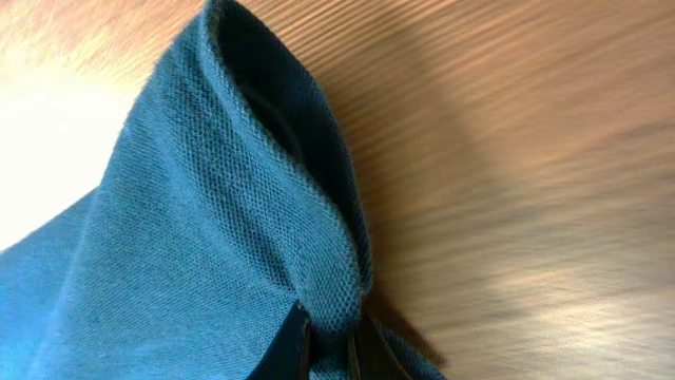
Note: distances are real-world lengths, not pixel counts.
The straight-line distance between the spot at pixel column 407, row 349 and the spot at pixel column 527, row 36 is 10.1 cm.
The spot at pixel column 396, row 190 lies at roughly 11.1 cm from the camera.
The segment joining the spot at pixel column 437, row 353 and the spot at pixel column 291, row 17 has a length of 12.2 cm.
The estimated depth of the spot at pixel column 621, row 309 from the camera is 9.8 cm.
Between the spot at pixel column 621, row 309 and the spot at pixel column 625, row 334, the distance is 0.7 cm.
